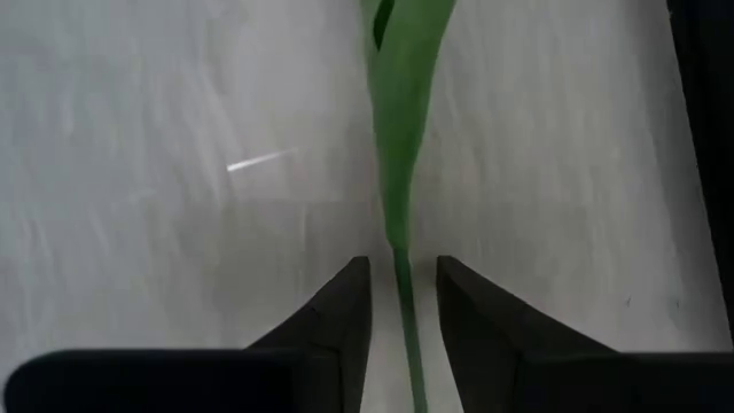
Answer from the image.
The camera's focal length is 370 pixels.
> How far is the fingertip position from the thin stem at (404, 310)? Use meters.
0.011 meters.
